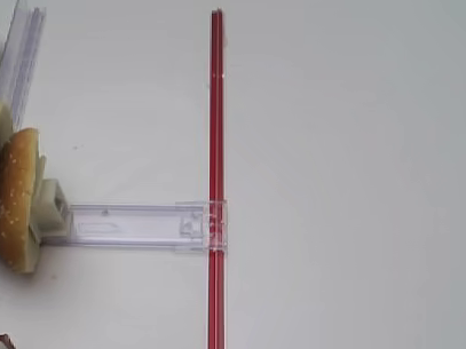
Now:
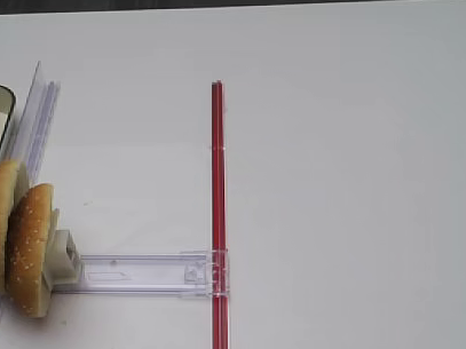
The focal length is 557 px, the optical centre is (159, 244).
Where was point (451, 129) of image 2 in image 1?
out of view
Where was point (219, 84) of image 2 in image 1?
[219, 12]
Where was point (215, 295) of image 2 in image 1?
[212, 250]
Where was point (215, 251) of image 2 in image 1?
[213, 201]
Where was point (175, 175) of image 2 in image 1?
[171, 117]
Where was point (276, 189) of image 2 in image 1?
[279, 134]
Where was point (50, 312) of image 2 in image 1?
[39, 266]
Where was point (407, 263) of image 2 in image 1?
[414, 216]
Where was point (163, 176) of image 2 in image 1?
[158, 118]
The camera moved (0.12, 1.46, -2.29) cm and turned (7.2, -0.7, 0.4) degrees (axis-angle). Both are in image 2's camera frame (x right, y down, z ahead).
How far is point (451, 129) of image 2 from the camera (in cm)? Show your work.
In image 1: out of view, so can't triangulate
Depth ≈ 49.2 cm
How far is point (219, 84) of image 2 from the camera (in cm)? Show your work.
In image 1: (219, 12)
Lens distortion: small
With the camera's turn undone = (219, 12) rotated by (-7.2, 0.7, -0.4) degrees = (222, 90)
Parallax in y = 90 - 84 = 6 px, too small to triangulate
Depth ≈ 54.9 cm
